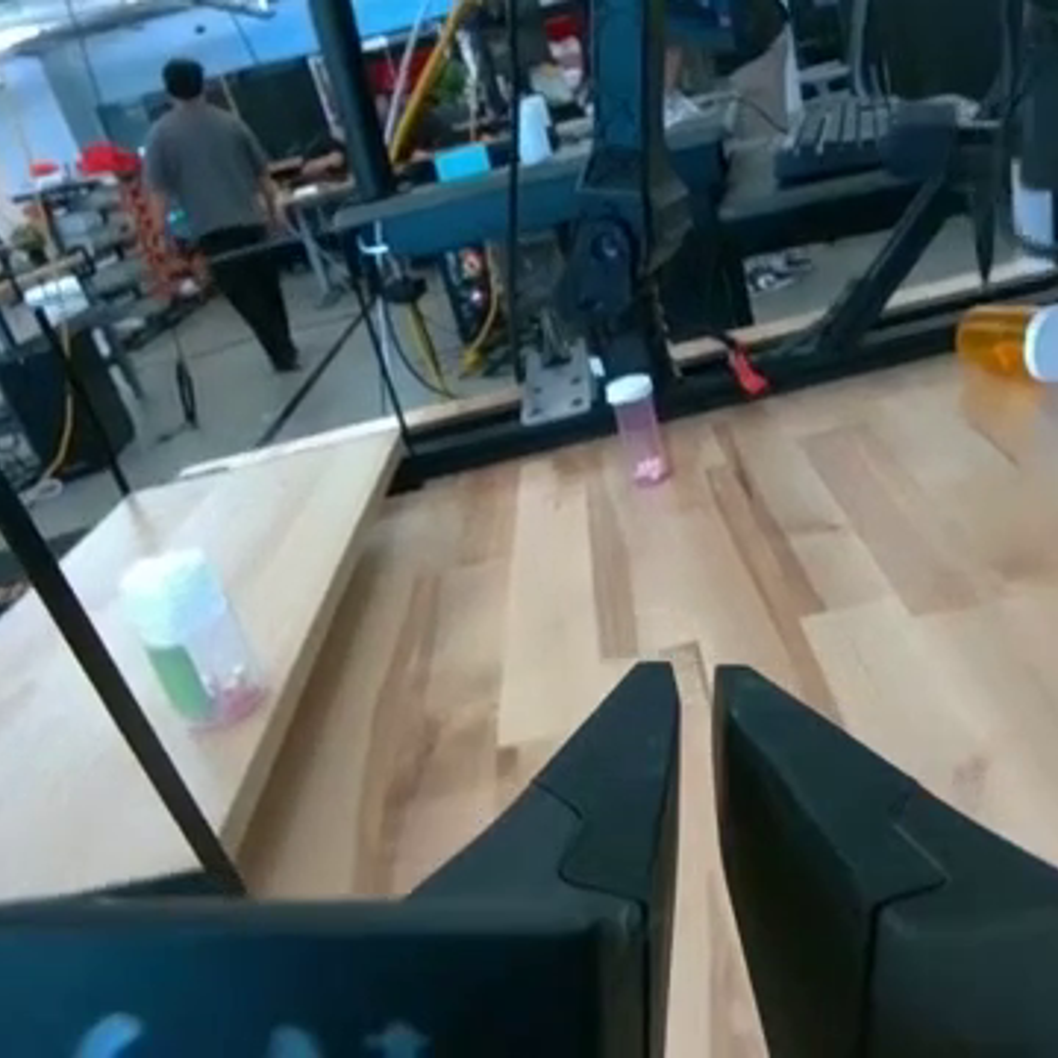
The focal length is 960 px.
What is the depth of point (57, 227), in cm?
364.6
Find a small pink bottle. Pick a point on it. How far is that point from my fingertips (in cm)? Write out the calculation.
Where the fingertips would meet: at (696, 704), depth: about 11.0 cm
Small pink bottle: at (630, 392), depth: about 56.8 cm
Forward = object depth - fingertip depth = 56.8 - 11.0 = 45.8 cm
Right of the fingertips: about 0.3 cm
Down from the fingertips: about -10.6 cm
Distance = sqrt(forward^2 + right^2 + down^2) = sqrt(45.8^2 + 0.3^2 + (-10.6)^2) = 47.0 cm
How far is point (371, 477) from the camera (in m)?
0.571
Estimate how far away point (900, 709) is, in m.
0.345
